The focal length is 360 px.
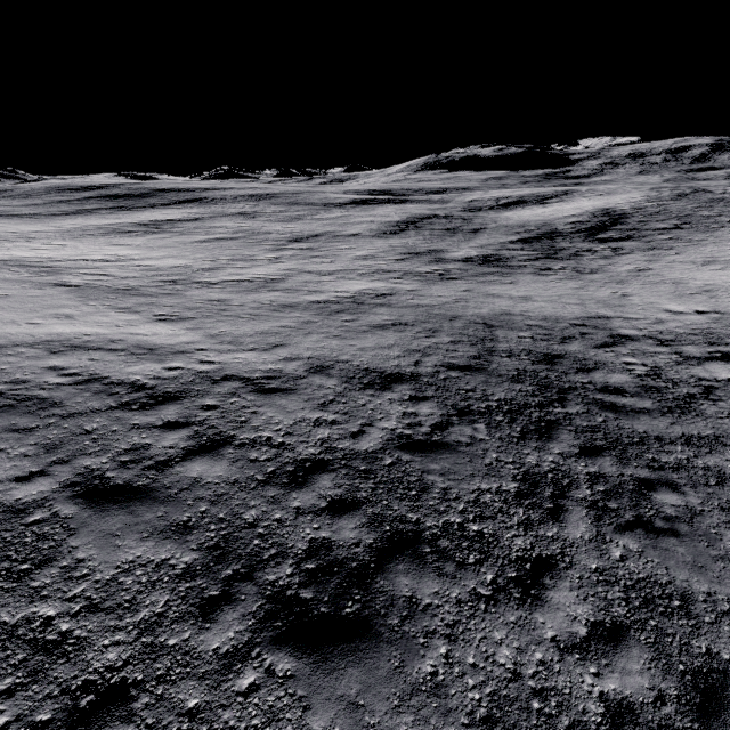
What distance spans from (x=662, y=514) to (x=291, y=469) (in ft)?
23.0

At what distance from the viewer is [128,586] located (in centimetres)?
492

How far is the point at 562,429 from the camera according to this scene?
891 cm

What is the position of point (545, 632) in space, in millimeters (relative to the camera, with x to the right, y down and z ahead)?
(2459, 3638, 4965)

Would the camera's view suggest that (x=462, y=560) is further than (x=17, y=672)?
Yes

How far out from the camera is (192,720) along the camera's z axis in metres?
3.85

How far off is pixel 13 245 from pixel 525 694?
1484 inches

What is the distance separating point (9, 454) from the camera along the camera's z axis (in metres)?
6.60

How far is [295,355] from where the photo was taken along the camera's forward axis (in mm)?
11523

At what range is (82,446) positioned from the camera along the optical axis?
7.01 m

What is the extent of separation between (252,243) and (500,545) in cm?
2958

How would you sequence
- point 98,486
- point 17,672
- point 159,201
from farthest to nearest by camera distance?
point 159,201 > point 98,486 > point 17,672

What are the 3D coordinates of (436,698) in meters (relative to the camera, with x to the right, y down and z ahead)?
(0.84, 3.91, 4.28)

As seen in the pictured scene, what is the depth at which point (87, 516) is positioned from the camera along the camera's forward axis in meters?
5.75

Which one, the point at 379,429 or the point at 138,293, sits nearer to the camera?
the point at 379,429

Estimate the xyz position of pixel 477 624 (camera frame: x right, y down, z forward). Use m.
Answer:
(1.54, 3.55, 5.00)

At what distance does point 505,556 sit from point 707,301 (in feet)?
62.6

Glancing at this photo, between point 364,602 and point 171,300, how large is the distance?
14246mm

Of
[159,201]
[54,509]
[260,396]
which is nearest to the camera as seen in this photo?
[54,509]

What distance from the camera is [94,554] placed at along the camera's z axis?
5227mm

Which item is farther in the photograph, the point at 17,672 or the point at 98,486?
the point at 98,486

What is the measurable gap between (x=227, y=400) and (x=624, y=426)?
32.4 feet

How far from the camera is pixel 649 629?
16.7ft
